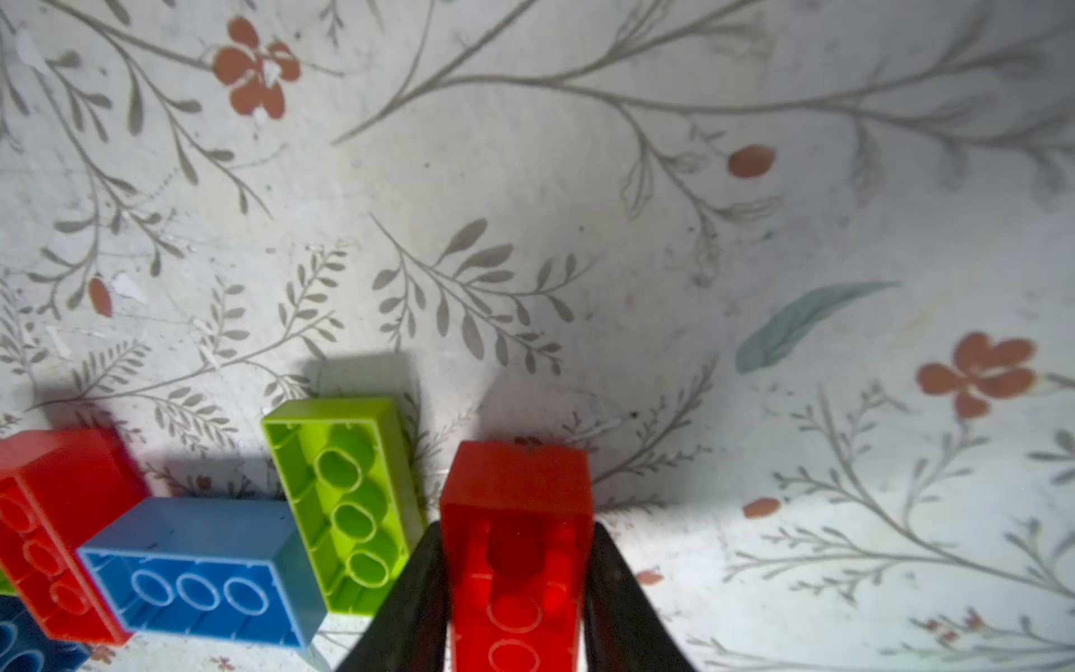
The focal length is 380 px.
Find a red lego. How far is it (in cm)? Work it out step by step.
Pixel: (518, 513)
Edges: (446, 556), (588, 556)
Span in the image = 588 - 446 = 142 px
Physical span ≈ 3.0 cm
Depth = focal length × physical span / span in the image = 380 × 3.0 / 142 = 8.0 cm
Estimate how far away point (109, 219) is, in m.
0.098
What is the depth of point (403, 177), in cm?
8.4
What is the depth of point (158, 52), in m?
0.083
